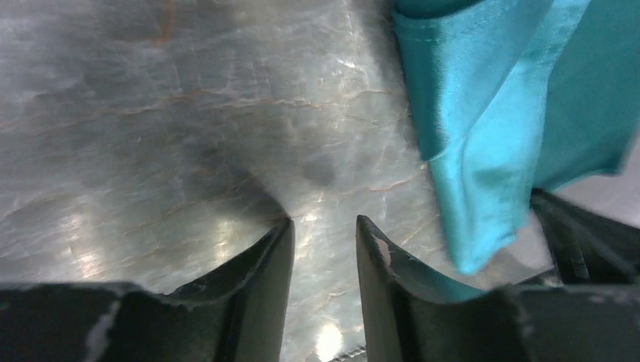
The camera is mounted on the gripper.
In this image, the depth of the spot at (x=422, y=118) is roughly 14.0cm.
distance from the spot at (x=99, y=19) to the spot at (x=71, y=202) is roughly 5.5cm
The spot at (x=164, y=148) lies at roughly 10.1cm from the camera.
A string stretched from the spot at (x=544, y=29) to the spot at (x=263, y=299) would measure 15.1cm.
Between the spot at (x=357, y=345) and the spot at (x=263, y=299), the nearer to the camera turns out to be the spot at (x=263, y=299).
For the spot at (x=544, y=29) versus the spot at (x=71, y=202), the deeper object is the spot at (x=544, y=29).
